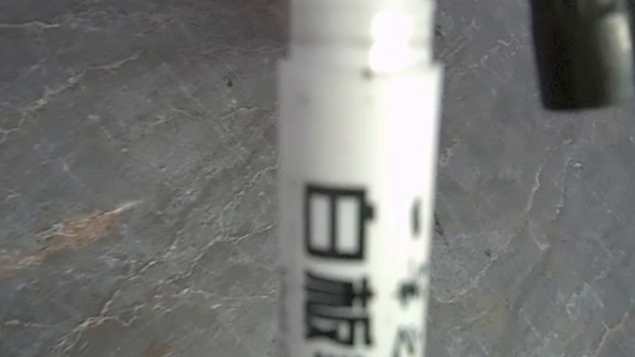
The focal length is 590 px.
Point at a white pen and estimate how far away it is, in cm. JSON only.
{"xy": [355, 76], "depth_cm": 4.5}
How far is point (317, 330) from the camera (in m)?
0.050
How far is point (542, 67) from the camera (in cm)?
7.5
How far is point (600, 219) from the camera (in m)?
0.410
